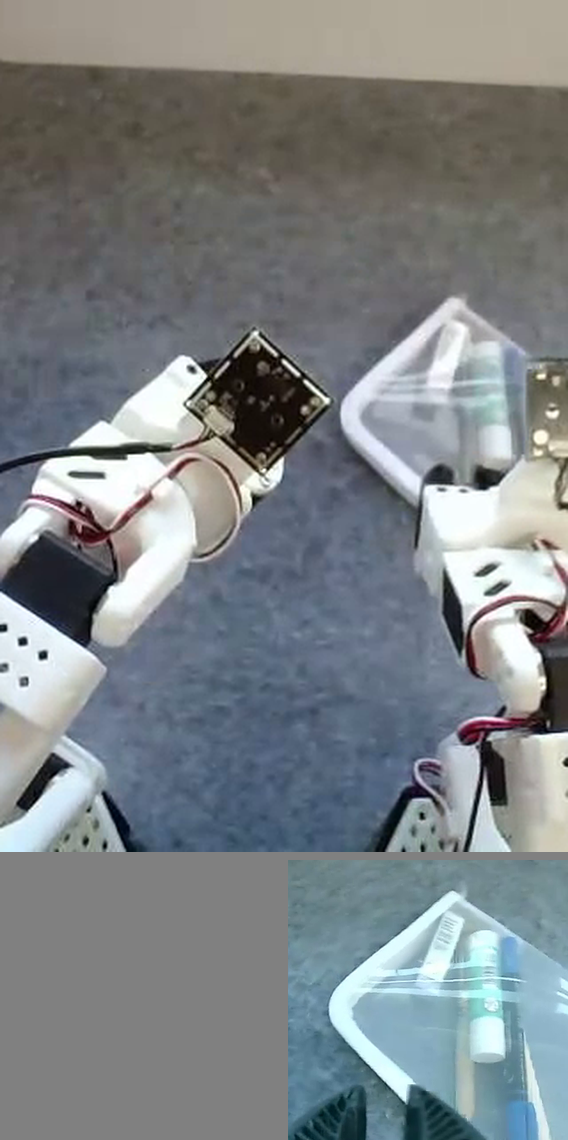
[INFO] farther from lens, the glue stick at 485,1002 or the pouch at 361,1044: glue stick
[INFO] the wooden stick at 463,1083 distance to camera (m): 0.233
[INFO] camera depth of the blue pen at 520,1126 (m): 0.222
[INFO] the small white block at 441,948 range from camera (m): 0.278
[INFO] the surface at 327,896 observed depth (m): 0.302
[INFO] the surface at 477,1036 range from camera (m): 0.247
